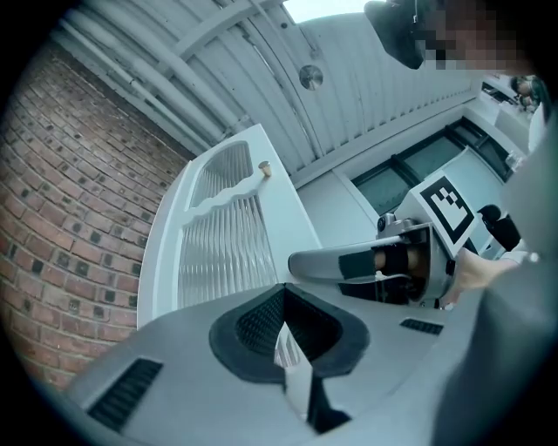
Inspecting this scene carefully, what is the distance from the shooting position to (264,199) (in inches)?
7.74

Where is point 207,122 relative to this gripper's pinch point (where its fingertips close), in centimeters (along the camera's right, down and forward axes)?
(-53.7, -76.5, 63.3)

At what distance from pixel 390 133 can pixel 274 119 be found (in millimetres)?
1597

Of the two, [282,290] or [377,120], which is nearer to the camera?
[282,290]

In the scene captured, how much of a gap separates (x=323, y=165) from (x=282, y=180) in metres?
1.669

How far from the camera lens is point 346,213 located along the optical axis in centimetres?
133.8

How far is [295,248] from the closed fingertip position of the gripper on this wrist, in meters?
0.045

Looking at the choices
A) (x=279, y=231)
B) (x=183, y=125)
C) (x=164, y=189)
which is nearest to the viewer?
(x=279, y=231)

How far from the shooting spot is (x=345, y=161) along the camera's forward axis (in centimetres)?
157.8

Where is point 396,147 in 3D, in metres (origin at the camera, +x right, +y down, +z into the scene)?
(1.682, -1.079, 1.415)

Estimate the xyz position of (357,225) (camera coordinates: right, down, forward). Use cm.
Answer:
(77.6, 4.3, 122.9)

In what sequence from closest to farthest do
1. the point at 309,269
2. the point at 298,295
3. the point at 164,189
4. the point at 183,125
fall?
the point at 298,295, the point at 309,269, the point at 164,189, the point at 183,125

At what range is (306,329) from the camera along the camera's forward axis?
0.076 m

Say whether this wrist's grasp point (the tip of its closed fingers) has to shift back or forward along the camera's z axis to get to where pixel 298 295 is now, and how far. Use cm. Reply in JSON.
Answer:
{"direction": "back", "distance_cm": 2.6}

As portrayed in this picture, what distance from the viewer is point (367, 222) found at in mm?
1189

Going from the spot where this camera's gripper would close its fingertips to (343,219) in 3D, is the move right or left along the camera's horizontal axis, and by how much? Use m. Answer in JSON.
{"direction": "right", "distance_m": 0.657}

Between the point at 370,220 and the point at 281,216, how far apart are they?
4.423ft

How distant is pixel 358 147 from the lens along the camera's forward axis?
1.476m

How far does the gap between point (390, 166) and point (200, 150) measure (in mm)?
2500

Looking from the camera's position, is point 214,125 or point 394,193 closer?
point 214,125

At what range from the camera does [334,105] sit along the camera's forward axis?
3.716 ft

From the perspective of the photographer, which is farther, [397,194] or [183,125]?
[397,194]

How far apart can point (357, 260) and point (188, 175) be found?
0.472m

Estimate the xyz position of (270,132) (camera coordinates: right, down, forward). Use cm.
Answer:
(-11.8, -96.5, 127.9)

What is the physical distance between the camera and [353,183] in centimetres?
179.9

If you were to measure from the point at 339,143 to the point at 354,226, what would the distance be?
1156 millimetres

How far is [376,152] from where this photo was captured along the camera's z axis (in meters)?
1.433
